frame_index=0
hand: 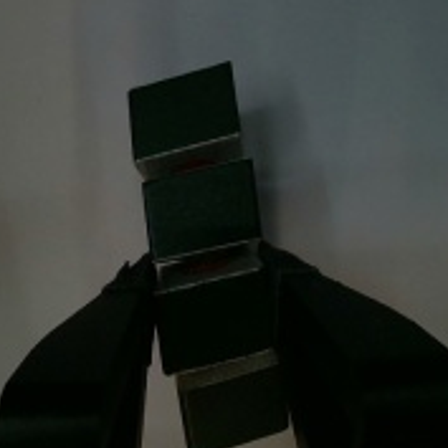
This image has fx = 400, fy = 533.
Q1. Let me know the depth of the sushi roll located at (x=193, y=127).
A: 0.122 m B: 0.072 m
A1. A

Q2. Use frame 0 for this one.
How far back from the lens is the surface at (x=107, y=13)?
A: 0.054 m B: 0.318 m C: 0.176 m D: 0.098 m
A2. C

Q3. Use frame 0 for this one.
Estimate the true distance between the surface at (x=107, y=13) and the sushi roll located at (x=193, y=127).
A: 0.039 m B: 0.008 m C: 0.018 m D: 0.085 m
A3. D

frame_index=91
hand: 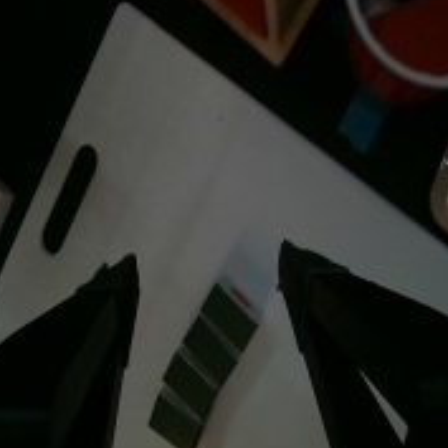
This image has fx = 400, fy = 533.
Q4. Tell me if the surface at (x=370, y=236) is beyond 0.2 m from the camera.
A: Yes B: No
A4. A

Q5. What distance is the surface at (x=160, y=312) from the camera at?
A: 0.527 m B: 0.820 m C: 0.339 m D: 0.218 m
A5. C

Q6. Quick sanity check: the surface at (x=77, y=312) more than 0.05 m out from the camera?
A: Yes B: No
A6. A

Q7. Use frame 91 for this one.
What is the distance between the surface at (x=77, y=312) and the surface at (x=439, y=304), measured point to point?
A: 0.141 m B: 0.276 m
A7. B

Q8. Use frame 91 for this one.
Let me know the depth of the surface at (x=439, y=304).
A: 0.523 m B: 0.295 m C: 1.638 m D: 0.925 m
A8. B

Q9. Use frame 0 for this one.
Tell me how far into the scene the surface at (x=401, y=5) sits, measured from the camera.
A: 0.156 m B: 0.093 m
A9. A

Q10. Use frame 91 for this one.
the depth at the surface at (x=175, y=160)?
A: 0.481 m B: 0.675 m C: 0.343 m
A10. C

